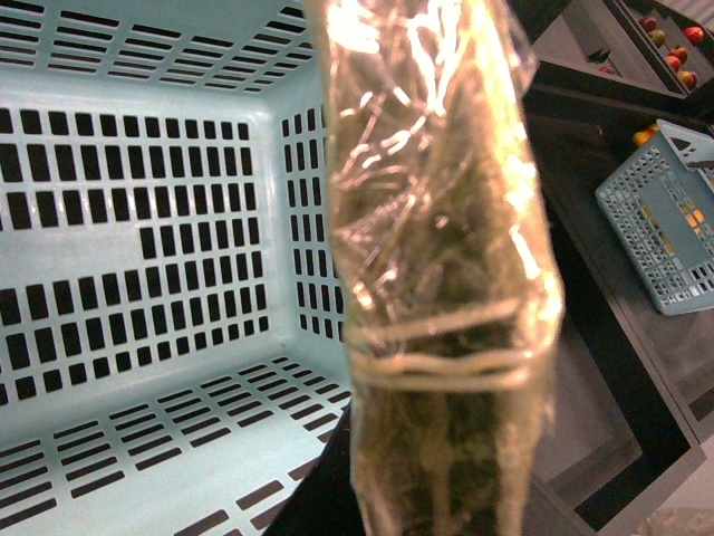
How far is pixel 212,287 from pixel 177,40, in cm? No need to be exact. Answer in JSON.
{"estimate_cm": 17}

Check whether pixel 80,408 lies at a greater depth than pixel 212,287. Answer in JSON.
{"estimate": false}

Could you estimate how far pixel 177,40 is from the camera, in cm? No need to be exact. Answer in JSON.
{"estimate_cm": 23}

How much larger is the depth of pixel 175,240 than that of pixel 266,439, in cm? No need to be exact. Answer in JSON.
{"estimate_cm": 6}

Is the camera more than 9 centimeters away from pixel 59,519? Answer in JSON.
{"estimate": true}

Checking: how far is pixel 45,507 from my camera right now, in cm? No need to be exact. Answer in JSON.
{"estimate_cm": 21}

